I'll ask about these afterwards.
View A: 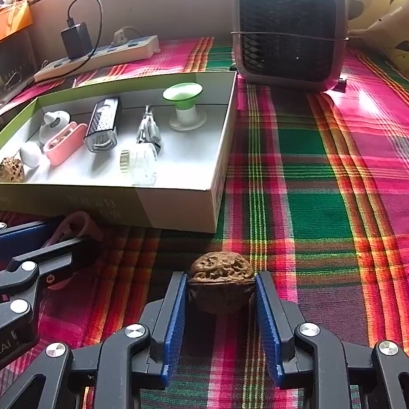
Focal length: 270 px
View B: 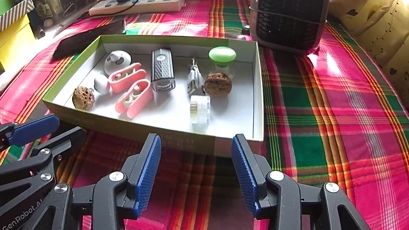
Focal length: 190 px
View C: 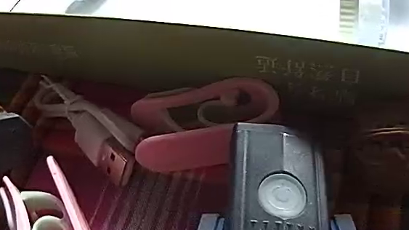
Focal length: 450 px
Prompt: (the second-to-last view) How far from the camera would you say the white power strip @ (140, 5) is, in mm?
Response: The white power strip @ (140, 5) sits about 417 mm away.

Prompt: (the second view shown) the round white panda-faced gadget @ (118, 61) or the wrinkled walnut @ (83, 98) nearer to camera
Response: The wrinkled walnut, by the look of it.

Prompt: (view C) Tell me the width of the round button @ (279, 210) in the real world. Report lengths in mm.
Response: About 13 mm across.

